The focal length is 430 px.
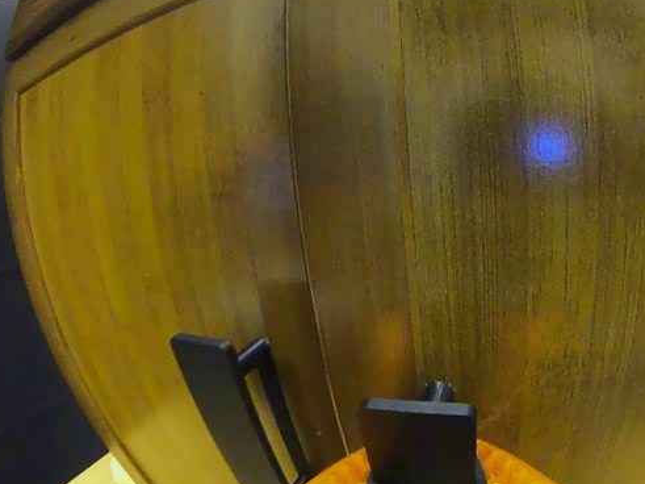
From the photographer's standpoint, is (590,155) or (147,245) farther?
(147,245)

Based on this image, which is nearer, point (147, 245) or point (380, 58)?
point (380, 58)

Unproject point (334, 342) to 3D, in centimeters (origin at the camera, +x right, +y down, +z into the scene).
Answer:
(0.4, 4.5, 16.3)

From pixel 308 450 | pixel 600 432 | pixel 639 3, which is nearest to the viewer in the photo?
pixel 639 3

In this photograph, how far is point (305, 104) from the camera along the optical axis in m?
0.14

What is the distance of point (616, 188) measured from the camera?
0.10m

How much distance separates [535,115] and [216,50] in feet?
0.41

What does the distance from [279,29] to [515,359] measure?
16.3 centimetres

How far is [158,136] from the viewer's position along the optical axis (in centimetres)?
17.7

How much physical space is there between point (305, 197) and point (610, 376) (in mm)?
134

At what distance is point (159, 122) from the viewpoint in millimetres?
174

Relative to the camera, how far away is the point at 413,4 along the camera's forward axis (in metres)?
0.12

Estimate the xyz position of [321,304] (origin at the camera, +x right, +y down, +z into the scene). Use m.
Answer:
(-0.001, 0.027, 0.160)

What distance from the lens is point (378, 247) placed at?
14.3 cm

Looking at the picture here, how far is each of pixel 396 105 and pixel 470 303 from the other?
0.259 ft

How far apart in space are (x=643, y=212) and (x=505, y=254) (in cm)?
4.8

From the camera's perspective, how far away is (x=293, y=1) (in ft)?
0.44

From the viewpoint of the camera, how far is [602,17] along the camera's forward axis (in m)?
0.09

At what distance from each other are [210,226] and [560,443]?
0.18 m

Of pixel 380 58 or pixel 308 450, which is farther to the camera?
pixel 308 450

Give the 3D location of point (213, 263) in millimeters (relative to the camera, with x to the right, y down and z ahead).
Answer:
(-48, 10, 179)

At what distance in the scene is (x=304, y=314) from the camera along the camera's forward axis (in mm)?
165

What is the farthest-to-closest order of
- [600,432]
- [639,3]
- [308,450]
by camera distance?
1. [308,450]
2. [600,432]
3. [639,3]
